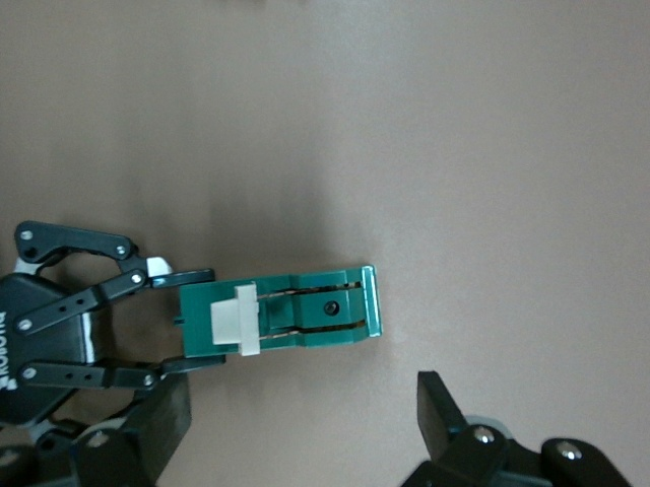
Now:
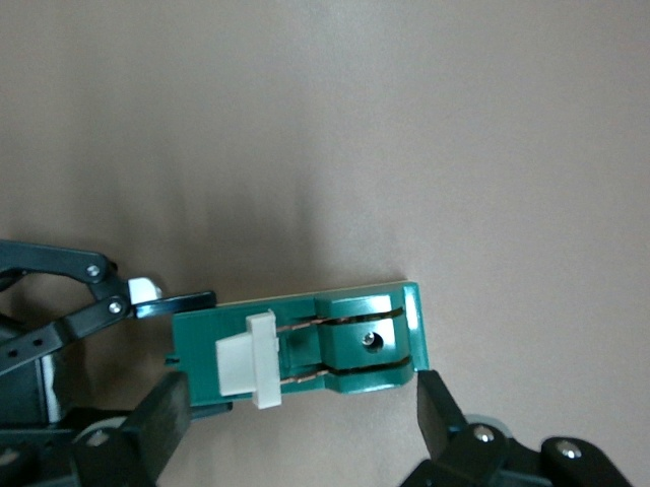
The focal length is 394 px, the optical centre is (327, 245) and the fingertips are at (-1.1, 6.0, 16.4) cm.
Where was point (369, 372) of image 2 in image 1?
[328, 331]
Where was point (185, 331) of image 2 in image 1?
[189, 298]
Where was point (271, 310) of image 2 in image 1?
[254, 282]
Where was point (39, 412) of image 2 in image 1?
[79, 354]
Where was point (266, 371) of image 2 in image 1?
[248, 328]
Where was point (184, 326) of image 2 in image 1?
[188, 294]
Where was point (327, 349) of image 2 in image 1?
[297, 314]
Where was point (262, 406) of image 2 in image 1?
[244, 354]
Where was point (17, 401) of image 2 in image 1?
[64, 344]
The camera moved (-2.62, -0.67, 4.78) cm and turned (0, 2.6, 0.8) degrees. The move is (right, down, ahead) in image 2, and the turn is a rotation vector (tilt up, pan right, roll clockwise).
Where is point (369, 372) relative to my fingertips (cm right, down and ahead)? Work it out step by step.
Same point in image 1: (328, 331)
Lens distortion: small
With the camera's turn undone = (328, 331) rotated by (0, -2.6, -0.8) degrees = (311, 331)
Parallax in x = 311 - 369 = -58 px
Pixels from centre = 311 - 327 = -16 px
Depth = (focal length × move right - pixels from centre × move ahead) / parallax = (394 × (-2.62) - (-16) × 4.78) / (-58) = (-1032.28 - (-76.48)) / (-58) = -955.8 / (-58) = 16.5 cm
Right of the camera = (x - centre x) × depth / focal length = (369 - 327) × 16.5 / 394 = 1.8 cm
Down from the camera = (y - centre y) × depth / focal length = (372 - 245) × 16.5 / 394 = 5.3 cm
Offset = (right, down, depth) - fingertips = (1.8, 5.3, 16.5) - (-1.1, 6.0, 16.4) = (2.9, -0.7, 0.1) cm
Between the fingers? maybe
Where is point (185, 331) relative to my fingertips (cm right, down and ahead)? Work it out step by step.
Same point in image 1: (189, 298)
Lens distortion: small
With the camera's turn undone = (189, 298) rotated by (0, -2.6, -0.8) degrees = (169, 301)
Parallax in y = 301 - 331 = -30 px
Pixels from centre = 301 - 245 = 56 px
Depth = (focal length × move down - pixels from centre × move ahead) / parallax = (394 × (-0.67) - 56 × 4.78) / (-30) = (-263.98 - 267.68) / (-30) = -531.66 / (-30) = 17.7 cm
Right of the camera = (x - centre x) × depth / focal length = (185 - 327) × 17.7 / 394 = -6.4 cm
Down from the camera = (y - centre y) × depth / focal length = (331 - 245) × 17.7 / 394 = 3.9 cm
Offset = (right, down, depth) - fingertips = (-6.4, 3.9, 17.7) - (-1.1, 6.0, 16.4) = (-5.3, -2.1, 1.3) cm
Between the fingers? no
